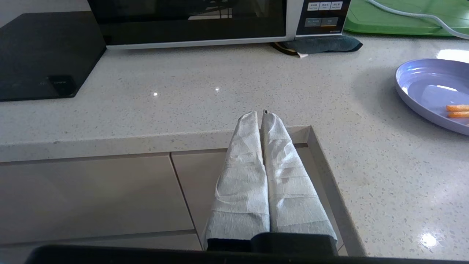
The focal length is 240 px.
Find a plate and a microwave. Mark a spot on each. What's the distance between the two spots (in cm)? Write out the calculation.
Plate: pixel (432, 79), depth ≈ 43.1 cm
Microwave: pixel (142, 24), depth ≈ 44.8 cm
Offset in the image plane ≈ 55.2 cm
Depth offset = 44.8 - 43.1 = 1.7 cm
Total distance = sqrt(offset in the image plane^2 + depth offset^2) = sqrt(55.2^2 + 1.7^2) = 55.2 cm
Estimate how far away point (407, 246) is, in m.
0.231
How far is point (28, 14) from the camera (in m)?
0.677
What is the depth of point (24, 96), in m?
0.415
